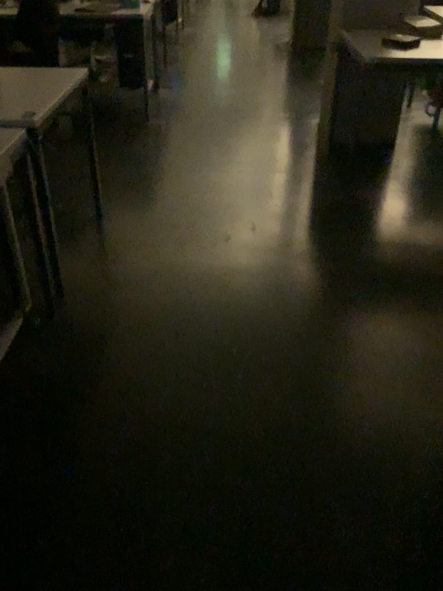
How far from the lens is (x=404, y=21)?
11.5 ft

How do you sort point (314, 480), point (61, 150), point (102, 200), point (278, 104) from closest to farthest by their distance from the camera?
1. point (314, 480)
2. point (102, 200)
3. point (61, 150)
4. point (278, 104)

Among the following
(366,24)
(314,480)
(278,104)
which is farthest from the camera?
(278,104)

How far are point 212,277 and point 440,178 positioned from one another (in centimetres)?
174

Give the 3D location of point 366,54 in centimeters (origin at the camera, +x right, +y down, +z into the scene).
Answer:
(75, -125, 309)

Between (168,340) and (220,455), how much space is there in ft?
1.91

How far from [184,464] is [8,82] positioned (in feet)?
5.77

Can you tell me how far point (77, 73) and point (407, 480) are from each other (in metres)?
2.14

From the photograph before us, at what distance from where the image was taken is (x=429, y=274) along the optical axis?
261 cm

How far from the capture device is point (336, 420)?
187cm

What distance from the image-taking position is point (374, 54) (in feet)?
9.99

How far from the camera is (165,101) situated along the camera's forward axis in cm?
475

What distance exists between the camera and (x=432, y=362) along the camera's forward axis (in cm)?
211

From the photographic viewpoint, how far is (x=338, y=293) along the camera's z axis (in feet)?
8.14

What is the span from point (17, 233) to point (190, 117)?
2764 mm

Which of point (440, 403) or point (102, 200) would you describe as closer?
point (440, 403)

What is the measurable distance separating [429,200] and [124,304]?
185 centimetres

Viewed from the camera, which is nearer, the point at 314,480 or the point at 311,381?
the point at 314,480

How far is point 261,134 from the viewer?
13.5ft

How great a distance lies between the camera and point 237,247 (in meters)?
2.79

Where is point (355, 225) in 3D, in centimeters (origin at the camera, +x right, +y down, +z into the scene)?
(67, -35, 299)

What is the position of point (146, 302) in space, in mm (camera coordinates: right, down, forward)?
(-304, 27, 2398)

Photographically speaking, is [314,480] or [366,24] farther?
[366,24]
